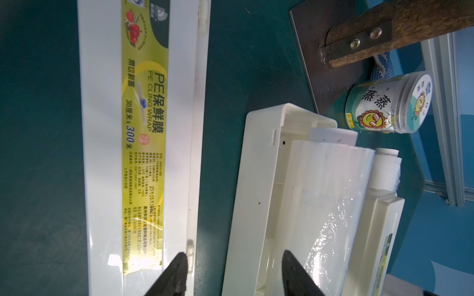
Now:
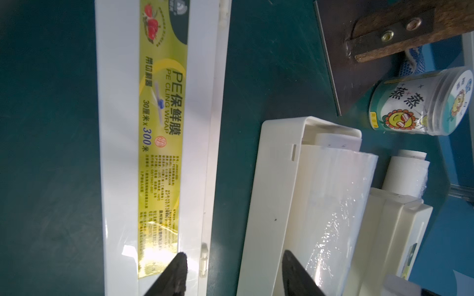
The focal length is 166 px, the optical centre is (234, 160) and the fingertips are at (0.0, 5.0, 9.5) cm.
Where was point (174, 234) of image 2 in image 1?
[159, 230]
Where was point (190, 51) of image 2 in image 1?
[171, 54]
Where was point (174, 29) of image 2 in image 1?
[155, 34]
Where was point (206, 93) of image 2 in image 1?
[188, 94]
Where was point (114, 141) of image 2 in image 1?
[98, 138]
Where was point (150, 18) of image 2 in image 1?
[131, 23]
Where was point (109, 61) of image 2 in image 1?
[92, 60]
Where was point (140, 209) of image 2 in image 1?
[124, 205]
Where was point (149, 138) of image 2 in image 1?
[133, 136]
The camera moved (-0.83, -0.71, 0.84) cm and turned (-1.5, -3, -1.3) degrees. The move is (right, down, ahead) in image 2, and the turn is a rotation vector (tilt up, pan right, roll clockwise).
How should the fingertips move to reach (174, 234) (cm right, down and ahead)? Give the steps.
Match in image 1: (159, 230)
Lens distortion: small
With the camera's turn undone = (159, 230) rotated by (1.5, 3, 1.3) degrees = (168, 222)
Disparity in y = 222 - 234 = -12 px
Pixels from centre = 222 - 160 = 62 px
Depth = (focal length × move down - pixels from centre × move ahead) / disparity = (166 × (-0.71) - 62 × 0.84) / (-12) = (-117.86 - 52.08) / (-12) = -169.94 / (-12) = 14.2 cm
Right of the camera ≈ -5.1 cm
Down from the camera ≈ 5.9 cm
Offset = (right, down, depth) - fingertips = (-5.1, 5.9, 14.2) - (0.0, 5.0, 9.5) = (-5.1, 0.9, 4.7) cm
Is that point where the fingertips would close? no
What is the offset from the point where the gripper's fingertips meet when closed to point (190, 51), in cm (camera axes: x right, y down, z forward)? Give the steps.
Match in image 1: (171, 54)
Lens distortion: small
With the camera's turn undone = (171, 54) rotated by (1.5, 3, 1.3) degrees = (182, 48)
Disparity in x = 182 - 190 = -8 px, too small to triangulate
Depth ≈ 11.8 cm
Right of the camera ≈ -3.1 cm
Down from the camera ≈ -7.3 cm
Offset = (right, down, depth) - fingertips = (-3.1, -7.3, 11.8) - (0.0, 5.0, 9.5) = (-3.1, -12.3, 2.3) cm
Is that point where the fingertips would close? no
